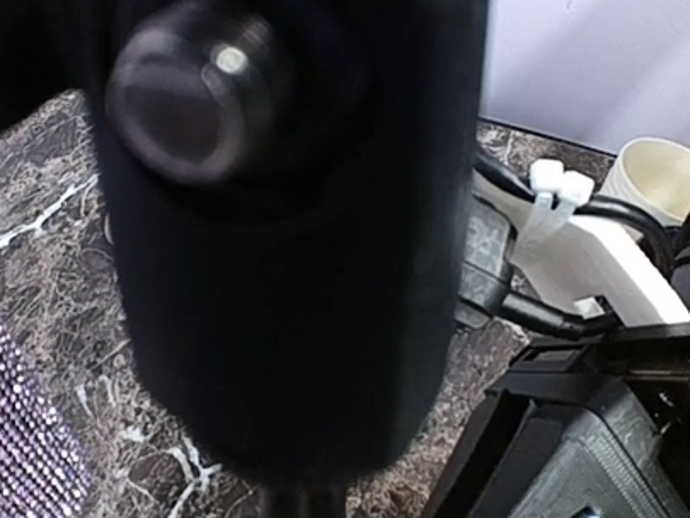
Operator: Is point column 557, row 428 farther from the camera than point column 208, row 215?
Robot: yes
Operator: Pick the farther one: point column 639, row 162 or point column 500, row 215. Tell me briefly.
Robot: point column 639, row 162
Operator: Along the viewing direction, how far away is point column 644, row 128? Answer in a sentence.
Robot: Point column 644, row 128 sits about 54.5 cm away.
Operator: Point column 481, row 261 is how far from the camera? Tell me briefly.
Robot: Around 12.4 cm.
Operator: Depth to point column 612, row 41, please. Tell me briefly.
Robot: 50.0 cm from the camera.
